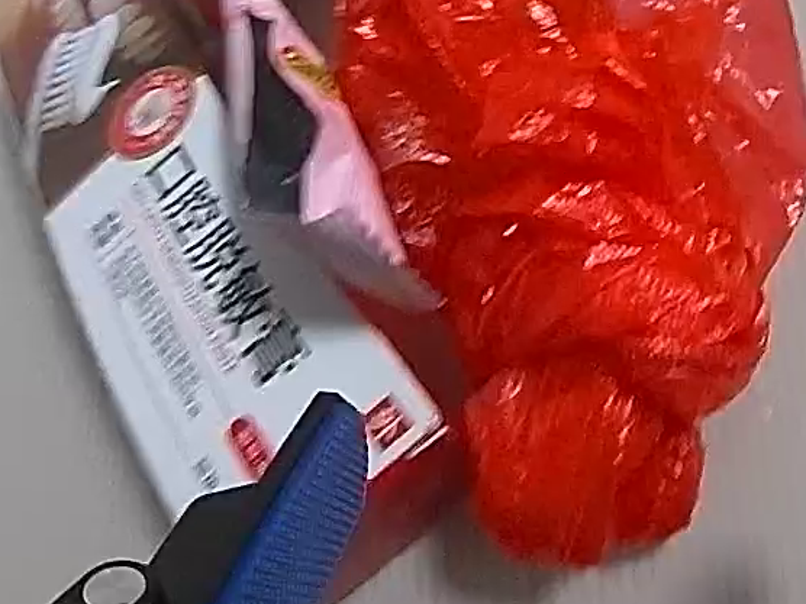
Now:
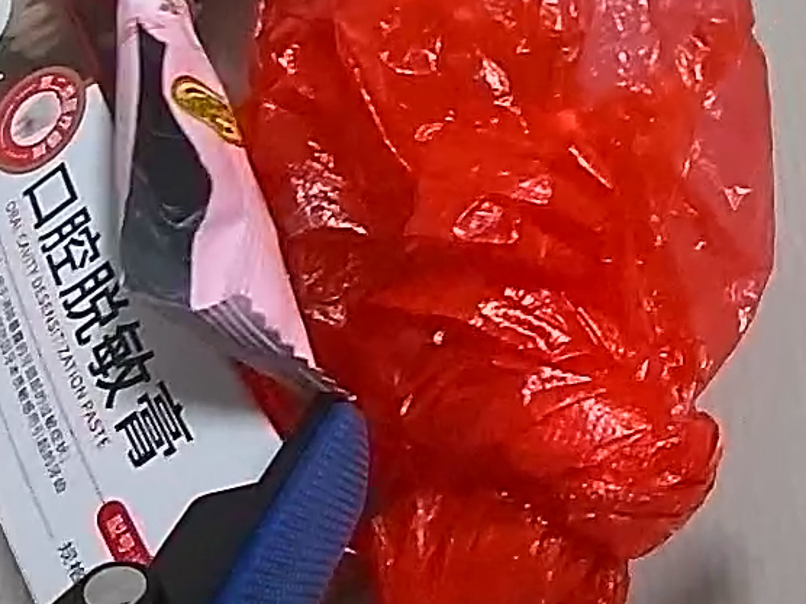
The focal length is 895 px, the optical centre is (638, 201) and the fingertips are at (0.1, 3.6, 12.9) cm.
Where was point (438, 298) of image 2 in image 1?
[507, 199]
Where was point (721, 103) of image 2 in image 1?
[743, 17]
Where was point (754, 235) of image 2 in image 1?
[792, 134]
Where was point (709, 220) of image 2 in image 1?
[747, 122]
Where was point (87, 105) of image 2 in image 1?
[198, 92]
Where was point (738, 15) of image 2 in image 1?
out of view
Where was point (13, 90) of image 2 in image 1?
[128, 91]
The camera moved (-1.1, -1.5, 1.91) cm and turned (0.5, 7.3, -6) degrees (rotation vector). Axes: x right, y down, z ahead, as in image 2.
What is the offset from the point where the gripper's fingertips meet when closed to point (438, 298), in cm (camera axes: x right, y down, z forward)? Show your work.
In image 1: (507, 199)
Lens distortion: small
With the camera's turn undone = (507, 199) rotated by (-0.5, -7.3, 6) degrees = (388, 187)
Parallax in y = 187 - 298 = -111 px
Pixels from centre = 187 - 201 = -14 px
Depth = (focal length * move down - pixels from centre * move ahead) / parallax = (895 * (-1.5) - (-14) * 1.91) / (-111) = (-1342.5 - (-26.74)) / (-111) = -1315.76 / (-111) = 11.9 cm
Right of the camera = (x - centre x) * depth / focal length = (438 - 638) * 11.9 / 895 = -2.7 cm
Down from the camera = (y - centre y) * depth / focal length = (298 - 201) * 11.9 / 895 = 1.3 cm
Offset = (right, down, depth) - fingertips = (-2.7, 1.3, 11.9) - (0.1, 3.6, 12.9) = (-2.8, -2.3, -1.0) cm
Between the fingers? no
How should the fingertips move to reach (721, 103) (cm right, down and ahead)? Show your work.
In image 1: (743, 17)
Lens distortion: small
With the camera's turn undone = (743, 17) rotated by (-0.5, -7.3, 6) degrees = (647, 32)
Parallax in x = 647 - 721 = -74 px
Pixels from centre = 647 - 638 = 9 px
Depth = (focal length * move right - pixels from centre * move ahead) / parallax = (895 * (-1.1) - 9 * 1.91) / (-74) = (-984.5 - 17.19) / (-74) = -1001.69 / (-74) = 13.5 cm
Right of the camera = (x - centre x) * depth / focal length = (721 - 638) * 13.5 / 895 = 1.3 cm
Down from the camera = (y - centre y) * depth / focal length = (103 - 201) * 13.5 / 895 = -1.5 cm
Offset = (right, down, depth) - fingertips = (1.3, -1.5, 13.5) - (0.1, 3.6, 12.9) = (1.2, -5.1, 0.6) cm
Between the fingers? no
